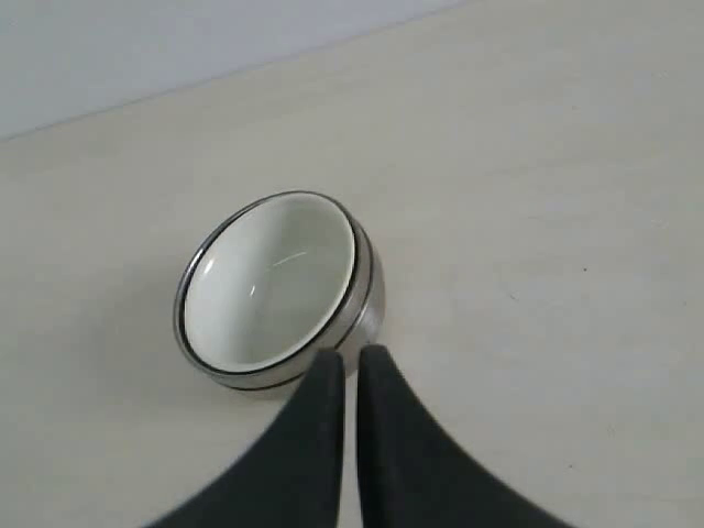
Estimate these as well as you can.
point (568, 172) or point (383, 468) farther away	Point (568, 172)
nearer item, point (68, 499) vs point (639, 486)	Point (639, 486)
point (232, 376) distance from viewpoint	31.6 cm
point (95, 460) z-depth	42.5 cm
depth of point (487, 190)	41.3 cm
